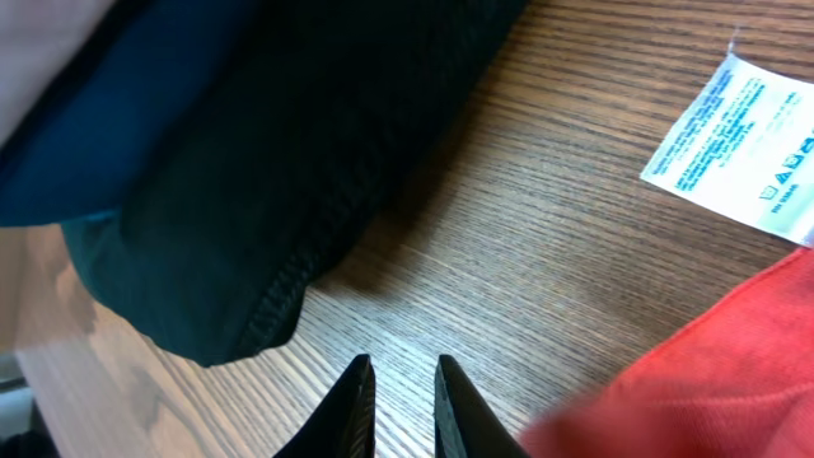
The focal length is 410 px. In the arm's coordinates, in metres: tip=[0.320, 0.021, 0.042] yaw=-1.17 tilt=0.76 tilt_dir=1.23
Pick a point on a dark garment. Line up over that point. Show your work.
Dark garment: pixel (337, 99)
Spot straight below the gripper: (493, 336)
Error right in the image ≈ -0.031 m
Error up in the image ≈ 0.073 m
Image right, in the arm's axes = (cos(yaw), sin(yaw)) = (cos(-1.17), sin(-1.17)) = (0.390, -0.921)
Image up, in the arm's axes = (-sin(yaw), cos(yaw)) = (0.921, 0.390)
Move = error right × image right + error up × image up = -0.031 × (0.390, -0.921) + 0.073 × (0.921, 0.390) = (0.055, 0.057) m
Goal = tip + move = (0.320, 0.021) + (0.055, 0.057) = (0.375, 0.078) m
Distance to move = √(0.055² + 0.057²) = 0.079 m
Lined up before moving (within 0.02 m)? 0.079 ≥ 0.02, so no
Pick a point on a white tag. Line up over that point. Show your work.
White tag: pixel (733, 158)
Spot straight below the gripper: (493, 336)
Error right in the image ≈ 0.064 m
Error up in the image ≈ 0.053 m
Image right, in the arm's axes = (cos(yaw), sin(yaw)) = (cos(-1.17), sin(-1.17)) = (0.390, -0.921)
Image up, in the arm's axes = (-sin(yaw), cos(yaw)) = (0.921, 0.390)
Move = error right × image right + error up × image up = 0.064 × (0.390, -0.921) + 0.053 × (0.921, 0.390) = (0.074, -0.038) m
Goal = tip + move = (0.320, 0.021) + (0.074, -0.038) = (0.394, -0.017) m
Distance to move = √(0.074² + (-0.038)²) = 0.083 m
Lined up before moving (within 0.02 m)? 0.083 ≥ 0.02, so no
